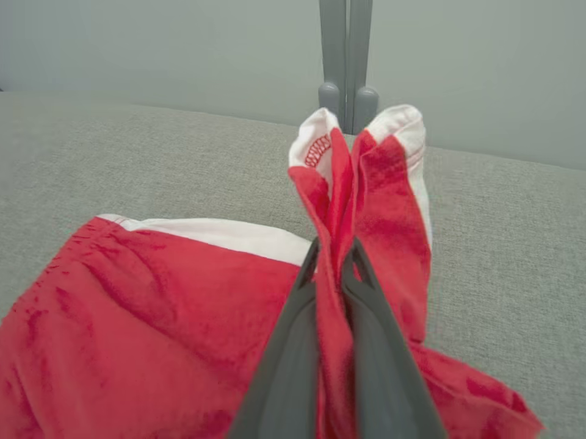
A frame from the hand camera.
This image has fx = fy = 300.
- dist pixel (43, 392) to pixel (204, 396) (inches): 2.8
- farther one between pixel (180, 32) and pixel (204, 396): pixel (180, 32)
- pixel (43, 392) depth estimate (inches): 5.5
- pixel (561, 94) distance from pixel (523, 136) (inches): 3.5
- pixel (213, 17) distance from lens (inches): 19.7
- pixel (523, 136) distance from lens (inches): 18.6
